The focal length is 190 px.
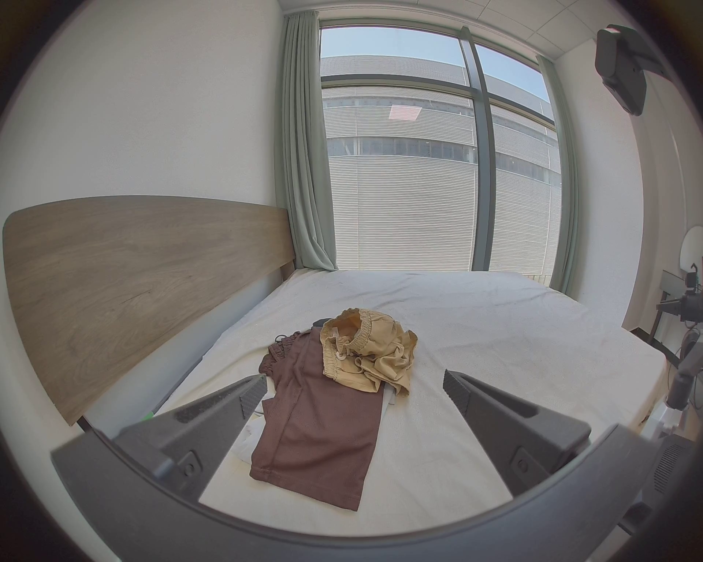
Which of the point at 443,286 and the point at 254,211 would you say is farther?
the point at 443,286

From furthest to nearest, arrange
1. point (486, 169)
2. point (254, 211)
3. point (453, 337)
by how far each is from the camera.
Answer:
1. point (486, 169)
2. point (254, 211)
3. point (453, 337)

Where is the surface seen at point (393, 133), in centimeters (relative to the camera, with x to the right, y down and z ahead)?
(33.9, -119.6, 127.8)

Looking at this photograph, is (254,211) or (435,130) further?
(435,130)

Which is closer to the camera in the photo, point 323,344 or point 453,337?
point 323,344

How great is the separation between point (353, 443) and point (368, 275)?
1099 mm

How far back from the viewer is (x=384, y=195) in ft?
4.67

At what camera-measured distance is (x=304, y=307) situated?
32.08 inches

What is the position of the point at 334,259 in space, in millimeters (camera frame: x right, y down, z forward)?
(-131, -170, 1462)

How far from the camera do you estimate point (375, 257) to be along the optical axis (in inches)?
61.52

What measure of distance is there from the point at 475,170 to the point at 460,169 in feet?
0.52

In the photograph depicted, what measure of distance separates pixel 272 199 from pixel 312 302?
2.638 feet

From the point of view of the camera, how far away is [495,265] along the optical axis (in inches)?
57.45

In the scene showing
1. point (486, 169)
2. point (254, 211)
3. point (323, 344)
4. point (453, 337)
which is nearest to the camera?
point (323, 344)

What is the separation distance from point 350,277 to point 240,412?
1.19 metres

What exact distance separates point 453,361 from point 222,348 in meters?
0.70

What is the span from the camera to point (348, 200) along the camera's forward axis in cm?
143.3

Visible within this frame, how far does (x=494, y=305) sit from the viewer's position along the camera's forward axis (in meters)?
0.79

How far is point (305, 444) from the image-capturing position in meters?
0.25

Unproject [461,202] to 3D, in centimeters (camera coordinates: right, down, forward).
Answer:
(95.9, -68.8, 142.9)

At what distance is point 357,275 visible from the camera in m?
1.31

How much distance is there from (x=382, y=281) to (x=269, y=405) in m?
0.98

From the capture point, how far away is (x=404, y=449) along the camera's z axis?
26.3cm
